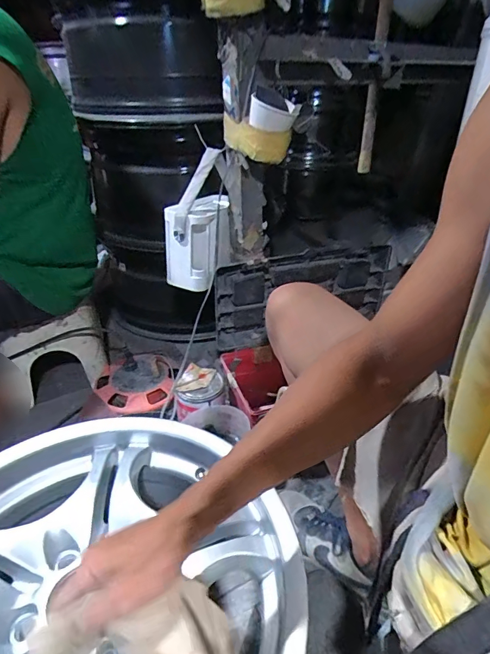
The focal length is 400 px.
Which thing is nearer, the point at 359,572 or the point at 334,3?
the point at 359,572

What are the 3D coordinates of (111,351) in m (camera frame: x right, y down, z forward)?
(-0.370, 0.068, 1.120)

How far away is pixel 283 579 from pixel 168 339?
835mm

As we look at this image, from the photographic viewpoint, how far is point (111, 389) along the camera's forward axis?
0.872 m

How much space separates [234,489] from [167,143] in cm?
76.7

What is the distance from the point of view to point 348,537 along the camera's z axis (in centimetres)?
58.4

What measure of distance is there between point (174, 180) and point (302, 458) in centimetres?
76.1

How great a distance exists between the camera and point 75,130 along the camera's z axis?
73.4 centimetres

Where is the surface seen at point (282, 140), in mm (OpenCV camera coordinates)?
(62, -310, 673)

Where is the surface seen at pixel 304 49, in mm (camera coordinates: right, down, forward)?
(99, -462, 674)

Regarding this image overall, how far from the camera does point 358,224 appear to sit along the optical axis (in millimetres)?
1905

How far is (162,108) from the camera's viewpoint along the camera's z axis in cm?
82.6

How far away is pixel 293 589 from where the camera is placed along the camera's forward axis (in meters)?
0.405

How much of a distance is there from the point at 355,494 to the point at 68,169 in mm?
768

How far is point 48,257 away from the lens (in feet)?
2.637

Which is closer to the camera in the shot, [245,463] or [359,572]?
[245,463]

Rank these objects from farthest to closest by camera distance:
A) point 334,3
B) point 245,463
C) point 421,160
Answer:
point 421,160
point 334,3
point 245,463

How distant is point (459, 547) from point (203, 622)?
0.232 m

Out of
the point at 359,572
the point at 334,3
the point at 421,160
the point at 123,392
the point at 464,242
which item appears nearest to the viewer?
the point at 464,242

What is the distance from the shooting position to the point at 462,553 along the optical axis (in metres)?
0.319

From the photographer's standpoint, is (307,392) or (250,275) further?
(250,275)

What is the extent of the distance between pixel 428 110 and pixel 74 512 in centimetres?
188.5

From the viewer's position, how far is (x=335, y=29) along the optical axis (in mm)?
1441
